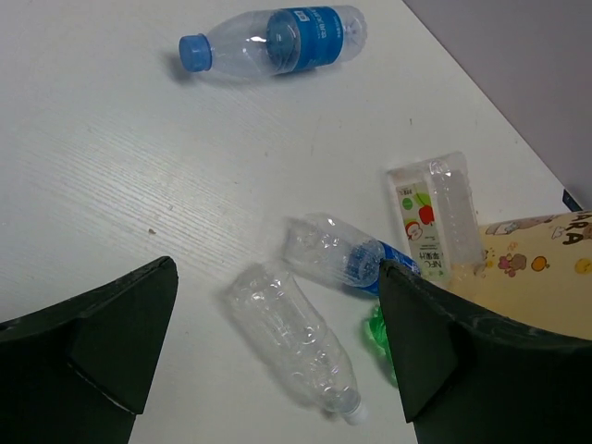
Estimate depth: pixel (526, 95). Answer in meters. The camera is 0.63 m from pixel (526, 95).
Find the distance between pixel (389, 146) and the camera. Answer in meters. 0.52 m or so.
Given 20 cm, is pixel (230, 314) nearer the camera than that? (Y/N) N
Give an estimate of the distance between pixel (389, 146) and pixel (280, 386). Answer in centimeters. Estimated: 35 cm.
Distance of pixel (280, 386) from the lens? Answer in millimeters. It's 405 mm away.
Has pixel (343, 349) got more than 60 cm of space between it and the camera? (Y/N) N
